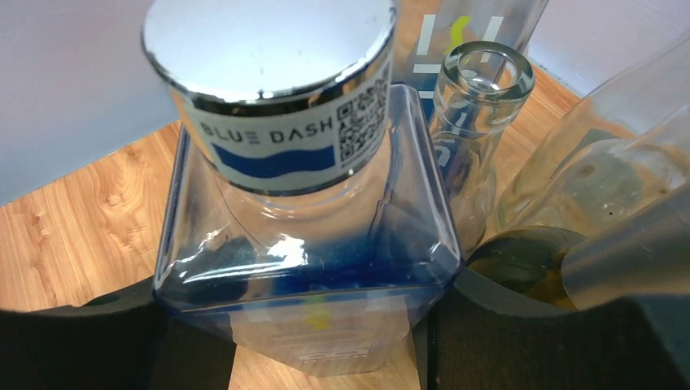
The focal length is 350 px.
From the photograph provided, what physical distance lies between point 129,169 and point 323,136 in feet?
1.422

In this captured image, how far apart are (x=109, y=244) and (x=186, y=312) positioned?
1.198 ft

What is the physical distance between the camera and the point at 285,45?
0.051m

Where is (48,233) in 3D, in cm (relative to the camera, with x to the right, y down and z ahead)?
(-31.8, 4.4, 37.5)

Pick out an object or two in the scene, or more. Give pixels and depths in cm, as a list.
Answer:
- bottle (301,244): 7.5 cm

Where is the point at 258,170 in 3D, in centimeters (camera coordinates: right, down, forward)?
(-1.5, -0.4, 6.1)

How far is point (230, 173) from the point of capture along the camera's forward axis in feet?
0.210

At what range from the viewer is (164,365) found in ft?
0.239

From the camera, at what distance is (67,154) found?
0.427m

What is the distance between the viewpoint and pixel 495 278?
146 millimetres

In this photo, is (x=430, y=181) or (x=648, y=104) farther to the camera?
(x=648, y=104)

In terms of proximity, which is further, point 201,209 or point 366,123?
point 201,209

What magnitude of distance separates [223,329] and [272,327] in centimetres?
1.3

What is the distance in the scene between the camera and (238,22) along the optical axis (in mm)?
53

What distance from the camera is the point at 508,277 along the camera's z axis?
14.1cm

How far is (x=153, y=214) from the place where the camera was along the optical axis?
0.382 meters

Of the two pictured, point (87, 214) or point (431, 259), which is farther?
point (87, 214)

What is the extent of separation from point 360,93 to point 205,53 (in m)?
0.023
